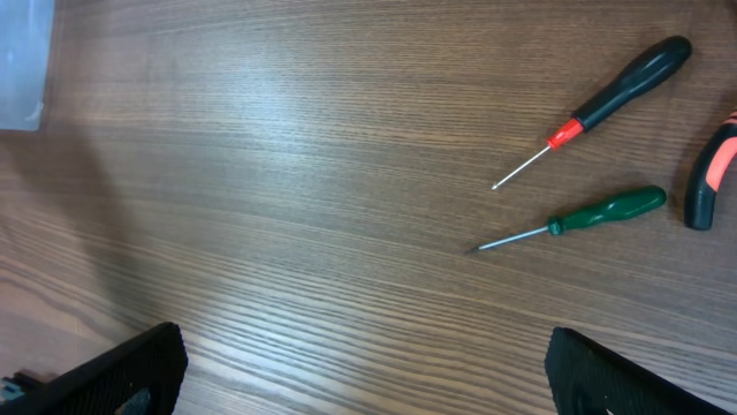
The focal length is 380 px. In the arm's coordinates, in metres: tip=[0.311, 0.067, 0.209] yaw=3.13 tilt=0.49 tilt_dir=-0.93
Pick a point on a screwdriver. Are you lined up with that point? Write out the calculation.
Screwdriver: pixel (661, 59)
Where the gripper would land: (450, 238)
Error right in the picture: about 0.135 m
Error up in the picture: about 0.124 m
Picture right, in the arm's axes = (cos(yaw), sin(yaw)) = (cos(3.13), sin(3.13)) = (-1.000, 0.012)
Picture up, in the arm's axes = (-sin(yaw), cos(yaw)) = (-0.012, -1.000)
Move = error right * picture right + error up * picture up = 0.135 * (-1.000, 0.012) + 0.124 * (-0.012, -1.000) = (-0.136, -0.122) m
New position = tip + move = (0.311, 0.067) + (-0.136, -0.122) = (0.175, -0.055) m
Length of the move = sqrt((-0.136)^2 + (-0.122)^2) = 0.183 m
Lined up (within 0.02 m)? 0.183 >= 0.02, so no
